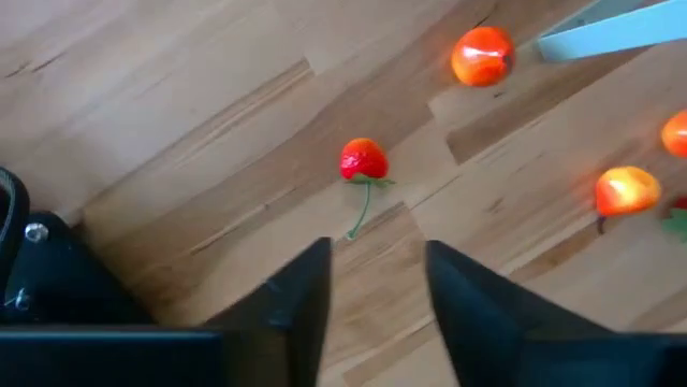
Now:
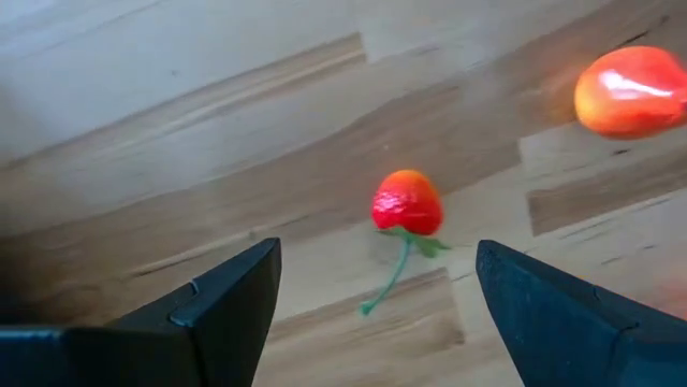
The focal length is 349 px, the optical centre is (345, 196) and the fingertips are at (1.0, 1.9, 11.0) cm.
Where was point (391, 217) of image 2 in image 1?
[352, 169]
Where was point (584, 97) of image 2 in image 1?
[457, 65]
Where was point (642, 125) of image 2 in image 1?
[491, 75]
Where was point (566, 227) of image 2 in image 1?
[478, 154]
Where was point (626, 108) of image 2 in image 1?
[478, 67]
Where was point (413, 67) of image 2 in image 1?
[347, 70]
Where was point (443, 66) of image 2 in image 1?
[366, 65]
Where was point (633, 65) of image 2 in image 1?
[476, 40]
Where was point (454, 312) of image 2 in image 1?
[418, 232]
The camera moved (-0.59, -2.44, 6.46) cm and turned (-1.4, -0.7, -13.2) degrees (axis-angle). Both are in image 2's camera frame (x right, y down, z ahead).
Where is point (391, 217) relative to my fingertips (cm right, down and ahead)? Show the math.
Match in image 1: (352, 169)
Lens distortion: small
Without the rotation = (352, 169) rotated by (1.4, 0.7, 13.2) degrees = (363, 163)
Parallax in y = 163 - 217 = -54 px
Pixels from centre = 163 - 196 = -33 px
Depth = (focal length · move down - pixels from centre · move ahead) / parallax = (349 · (-2.44) - (-33) · 6.46) / (-54) = (-851.56 - (-213.18)) / (-54) = -638.38 / (-54) = 11.8 cm
Right of the camera = (x - centre x) · depth / focal length = (391 - 345) · 11.8 / 349 = 1.6 cm
Down from the camera = (y - centre y) · depth / focal length = (217 - 196) · 11.8 / 349 = 0.7 cm
From the fingertips = (right, down, depth) - fingertips = (1.6, 0.7, 11.8) - (1.0, 1.9, 11.0) = (0.6, -1.2, 0.8) cm
Would the fingertips close on that exact spot? maybe
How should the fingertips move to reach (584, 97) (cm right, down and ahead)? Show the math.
Match in image 1: (457, 65)
Lens distortion: small
Without the rotation = (457, 65) rotated by (1.4, 0.7, 13.2) degrees = (491, 85)
Parallax in x = 491 - 584 = -93 px
Pixels from centre = 491 - 345 = 146 px
Depth = (focal length · move right - pixels from centre · move ahead) / parallax = (349 · (-0.59) - 146 · 6.46) / (-93) = (-205.91 - 943.16) / (-93) = -1149.07 / (-93) = 12.4 cm
Right of the camera = (x - centre x) · depth / focal length = (584 - 345) · 12.4 / 349 = 8.5 cm
Down from the camera = (y - centre y) · depth / focal length = (97 - 196) · 12.4 / 349 = -3.5 cm
From the fingertips = (right, down, depth) - fingertips = (8.5, -3.5, 12.4) - (1.0, 1.9, 11.0) = (7.5, -5.4, 1.4) cm
Would the fingertips close on that exact spot? no
